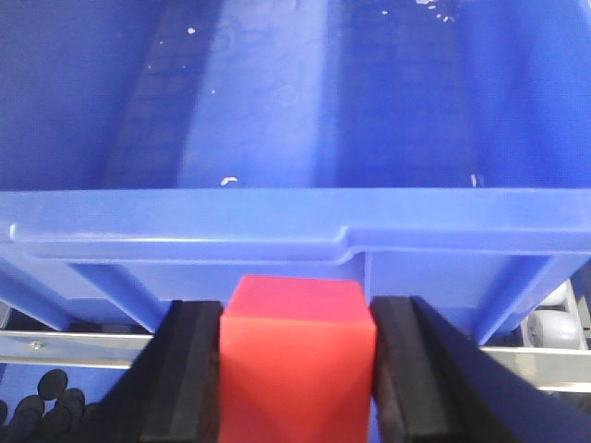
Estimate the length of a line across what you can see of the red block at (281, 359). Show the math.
True size ≈ 3.3 cm
Edges: (220, 359), (374, 360)
Size in the image = √((374 − 220)² + (360 − 359)²) = 154 px
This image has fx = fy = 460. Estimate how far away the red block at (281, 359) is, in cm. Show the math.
Distance from the camera = focal length × true size ÷ size in the image = 460 × 3.3 ÷ 154 = 9.9 cm
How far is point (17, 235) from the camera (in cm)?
16.7
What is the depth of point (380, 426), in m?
0.09
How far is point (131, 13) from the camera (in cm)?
45.1
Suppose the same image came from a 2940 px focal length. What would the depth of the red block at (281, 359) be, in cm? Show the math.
Distance from the camera = focal length × true size ÷ size in the image = 2940 × 3.3 ÷ 154 = 63.0 cm
